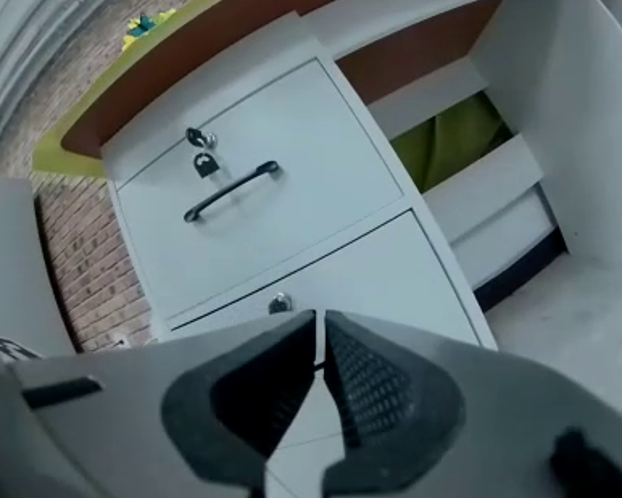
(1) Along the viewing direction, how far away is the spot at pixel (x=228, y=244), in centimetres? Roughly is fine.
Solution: 24 cm
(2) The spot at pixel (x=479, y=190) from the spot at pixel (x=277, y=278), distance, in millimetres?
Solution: 605 mm
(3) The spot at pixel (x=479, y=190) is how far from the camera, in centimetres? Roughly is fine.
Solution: 56 cm
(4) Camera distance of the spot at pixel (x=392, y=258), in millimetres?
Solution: 219 mm
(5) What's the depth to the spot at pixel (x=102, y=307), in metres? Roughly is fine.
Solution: 0.98 m
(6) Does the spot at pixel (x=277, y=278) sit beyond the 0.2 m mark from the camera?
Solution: yes
